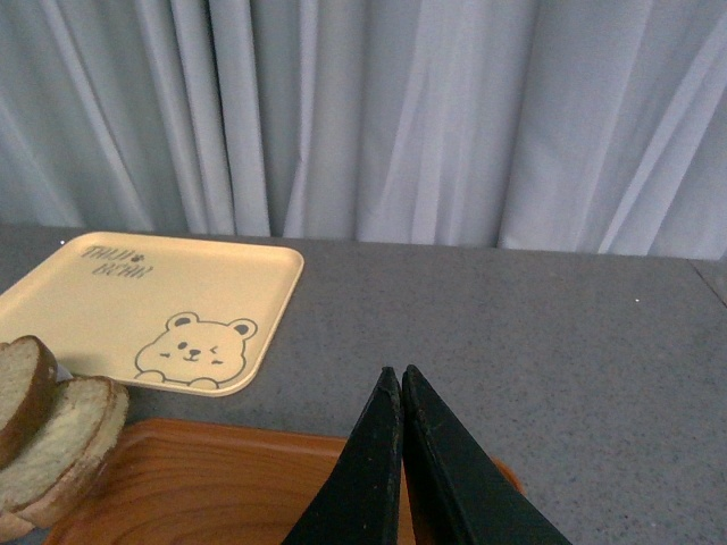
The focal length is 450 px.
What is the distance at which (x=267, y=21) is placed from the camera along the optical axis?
0.455m

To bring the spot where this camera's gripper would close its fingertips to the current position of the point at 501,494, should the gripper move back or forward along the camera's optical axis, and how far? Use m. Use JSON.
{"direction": "back", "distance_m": 0.037}

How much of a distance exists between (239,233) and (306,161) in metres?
0.150

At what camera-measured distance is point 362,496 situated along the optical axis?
0.063 metres

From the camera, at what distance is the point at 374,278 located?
531 mm

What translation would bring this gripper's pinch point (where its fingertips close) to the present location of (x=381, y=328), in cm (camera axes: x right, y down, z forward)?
(1.0, 2.9, 36.0)

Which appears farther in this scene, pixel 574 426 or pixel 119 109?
pixel 119 109

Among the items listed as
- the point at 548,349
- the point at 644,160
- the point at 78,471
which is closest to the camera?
the point at 78,471

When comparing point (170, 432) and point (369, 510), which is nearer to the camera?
point (369, 510)

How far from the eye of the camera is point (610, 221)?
527 mm

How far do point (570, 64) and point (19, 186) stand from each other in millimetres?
685

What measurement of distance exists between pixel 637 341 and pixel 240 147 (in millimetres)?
475

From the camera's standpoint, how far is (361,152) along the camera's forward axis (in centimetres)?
52.2

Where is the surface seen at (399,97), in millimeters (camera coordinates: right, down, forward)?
(36, -183, 456)

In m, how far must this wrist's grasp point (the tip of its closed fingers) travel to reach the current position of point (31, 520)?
0.266

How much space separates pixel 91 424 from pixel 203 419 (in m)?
0.096

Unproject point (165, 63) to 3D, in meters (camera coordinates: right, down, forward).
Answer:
(-0.211, -0.229, 0.477)

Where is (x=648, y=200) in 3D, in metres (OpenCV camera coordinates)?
(0.318, -0.087, 0.501)

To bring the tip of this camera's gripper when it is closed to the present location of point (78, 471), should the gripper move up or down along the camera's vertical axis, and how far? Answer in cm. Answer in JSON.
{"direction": "down", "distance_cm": 9.0}

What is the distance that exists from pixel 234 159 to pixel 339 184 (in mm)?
129

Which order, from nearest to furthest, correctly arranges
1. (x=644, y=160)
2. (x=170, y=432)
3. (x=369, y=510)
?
(x=369, y=510) < (x=170, y=432) < (x=644, y=160)

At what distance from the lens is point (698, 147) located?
0.465 meters

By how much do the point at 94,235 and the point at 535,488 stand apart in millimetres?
594

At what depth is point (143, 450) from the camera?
0.343 meters

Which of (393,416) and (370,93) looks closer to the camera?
(393,416)

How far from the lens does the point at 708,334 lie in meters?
0.451

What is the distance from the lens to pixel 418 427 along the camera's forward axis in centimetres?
7.9
